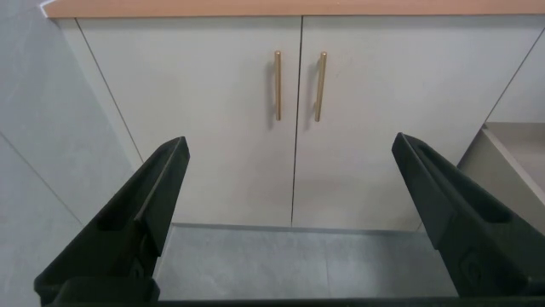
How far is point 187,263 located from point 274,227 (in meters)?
0.315

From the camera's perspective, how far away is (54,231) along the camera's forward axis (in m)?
0.497

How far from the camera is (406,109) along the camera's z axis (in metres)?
0.565

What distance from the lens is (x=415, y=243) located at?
950mm

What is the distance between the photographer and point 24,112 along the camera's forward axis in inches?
17.17

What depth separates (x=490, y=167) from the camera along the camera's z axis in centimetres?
57.9

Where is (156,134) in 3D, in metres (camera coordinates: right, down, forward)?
(-0.271, -0.053, 0.656)

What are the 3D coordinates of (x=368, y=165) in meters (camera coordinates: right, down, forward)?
(0.242, 0.022, 0.688)

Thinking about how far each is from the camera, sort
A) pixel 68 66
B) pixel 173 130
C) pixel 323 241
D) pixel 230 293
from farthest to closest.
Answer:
pixel 323 241
pixel 230 293
pixel 173 130
pixel 68 66

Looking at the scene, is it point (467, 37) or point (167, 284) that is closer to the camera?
point (467, 37)

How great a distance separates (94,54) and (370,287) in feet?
3.100

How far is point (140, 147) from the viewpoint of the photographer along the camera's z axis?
2.263 ft

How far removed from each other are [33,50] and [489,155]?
88.0 centimetres

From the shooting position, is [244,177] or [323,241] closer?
[244,177]

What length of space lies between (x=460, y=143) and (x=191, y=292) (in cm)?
84.9

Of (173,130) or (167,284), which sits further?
(167,284)

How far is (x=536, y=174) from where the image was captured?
67.2 centimetres

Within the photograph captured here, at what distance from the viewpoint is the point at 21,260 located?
0.438 metres

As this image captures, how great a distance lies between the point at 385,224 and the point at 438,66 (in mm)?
523

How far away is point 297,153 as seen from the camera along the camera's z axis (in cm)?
67.2

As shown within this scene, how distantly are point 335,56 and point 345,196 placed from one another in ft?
1.365

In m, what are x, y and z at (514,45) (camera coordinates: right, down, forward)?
(0.413, -0.188, 0.462)

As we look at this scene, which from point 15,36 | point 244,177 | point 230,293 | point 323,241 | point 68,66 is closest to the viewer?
point 15,36
